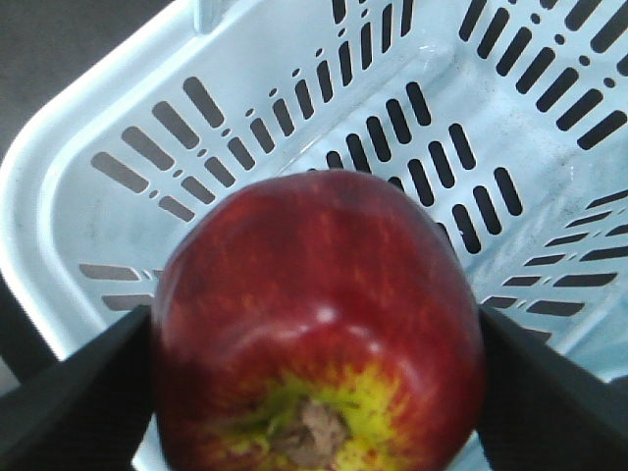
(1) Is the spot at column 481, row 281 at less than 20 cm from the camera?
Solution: No
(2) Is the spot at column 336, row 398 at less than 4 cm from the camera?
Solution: No
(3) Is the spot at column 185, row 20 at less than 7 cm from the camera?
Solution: No
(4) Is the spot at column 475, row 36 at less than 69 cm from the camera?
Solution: Yes
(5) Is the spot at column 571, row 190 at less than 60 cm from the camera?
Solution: Yes
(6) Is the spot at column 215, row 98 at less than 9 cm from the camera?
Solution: No
